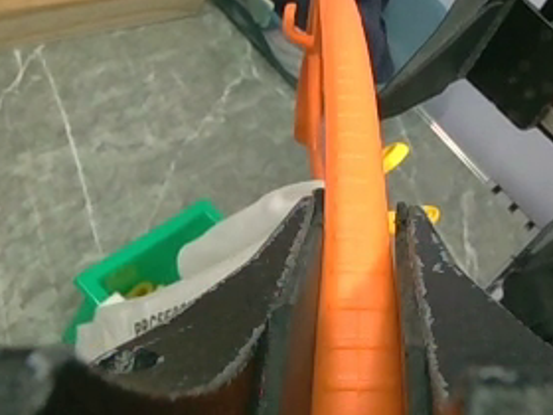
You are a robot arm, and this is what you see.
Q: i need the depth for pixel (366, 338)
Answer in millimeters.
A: 110
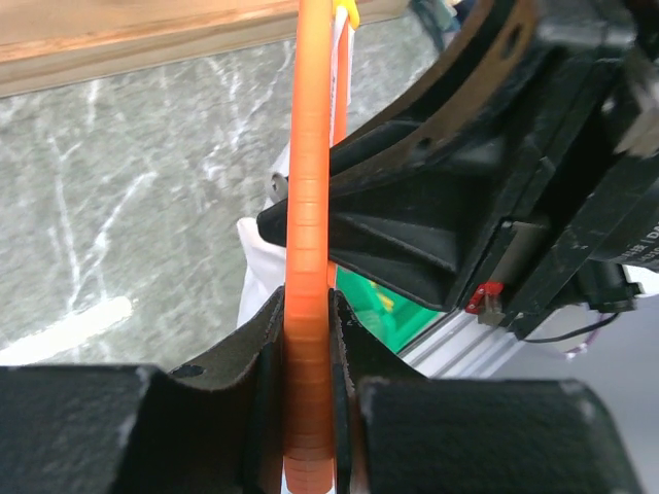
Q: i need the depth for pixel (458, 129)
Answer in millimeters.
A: 97
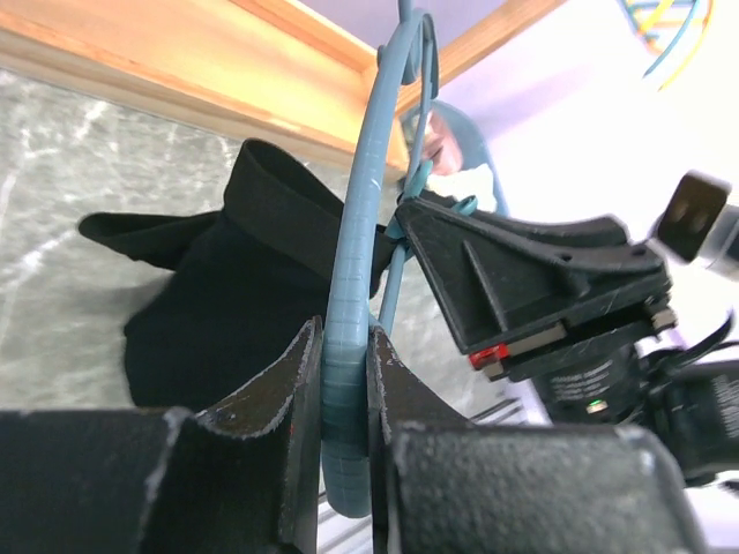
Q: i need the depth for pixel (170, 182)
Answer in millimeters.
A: 474
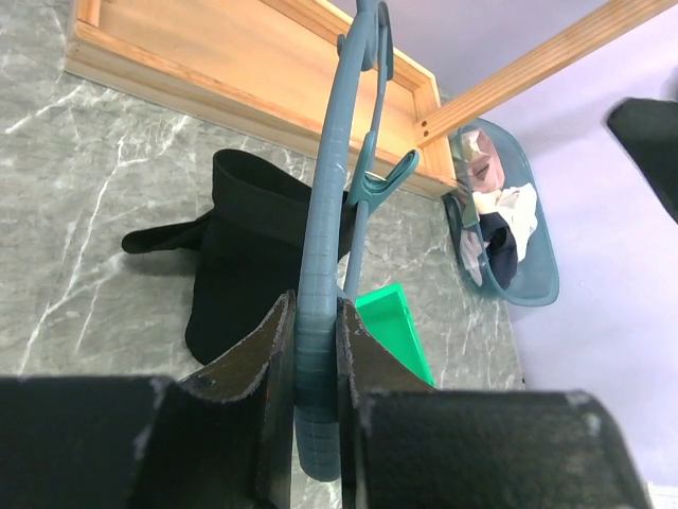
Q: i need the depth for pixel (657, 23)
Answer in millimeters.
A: 727
